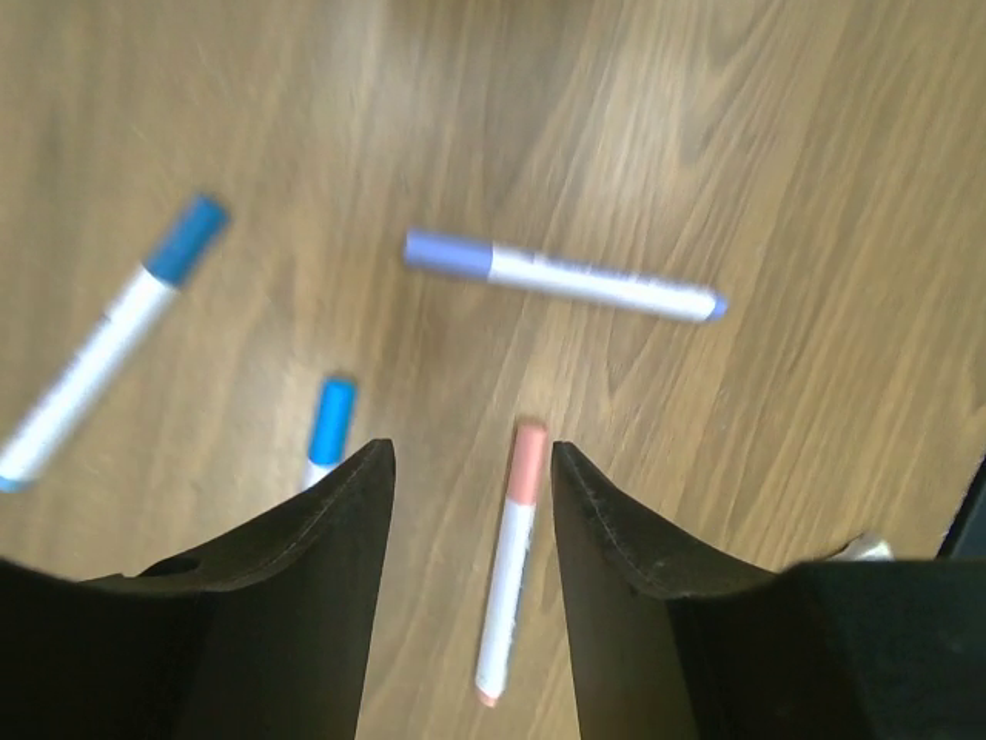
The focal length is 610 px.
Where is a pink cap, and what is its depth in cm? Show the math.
Pixel: (532, 435)
Opposite edges: (520, 504), (534, 422)
Span in the image = sqrt((534 - 520)^2 + (504 - 422)^2) = 83 px
Physical span ≈ 3.3 cm
Depth = focal length * physical span / span in the image = 610 * 3.3 / 83 = 24.3 cm
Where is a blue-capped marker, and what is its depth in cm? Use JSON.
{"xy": [145, 299], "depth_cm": 19.9}
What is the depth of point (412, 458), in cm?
23.5
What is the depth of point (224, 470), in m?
0.225
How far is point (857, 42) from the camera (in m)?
0.226
